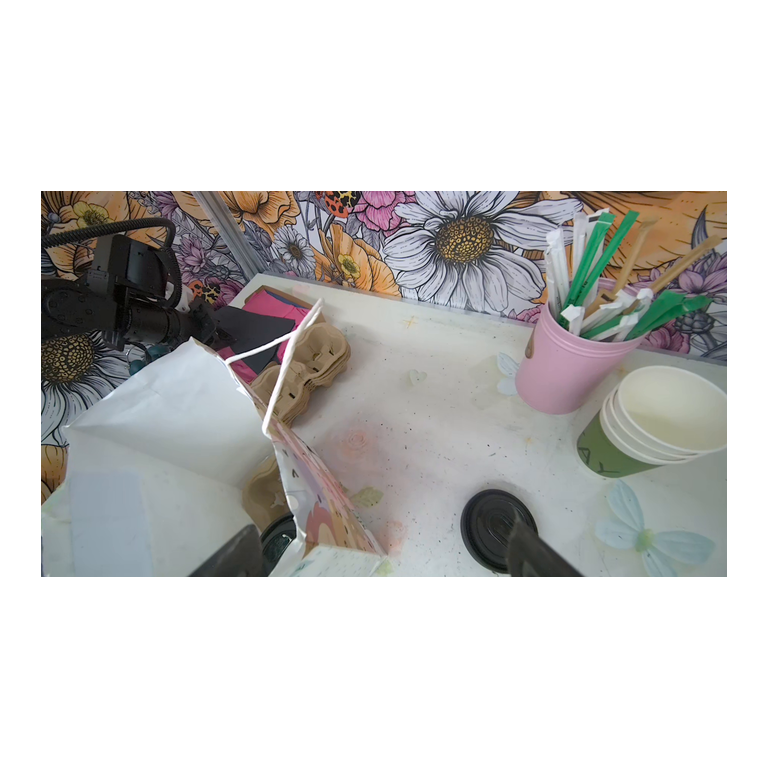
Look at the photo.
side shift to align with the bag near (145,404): left by 0.212 metres
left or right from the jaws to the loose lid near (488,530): right
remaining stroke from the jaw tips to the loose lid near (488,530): 0.144 metres
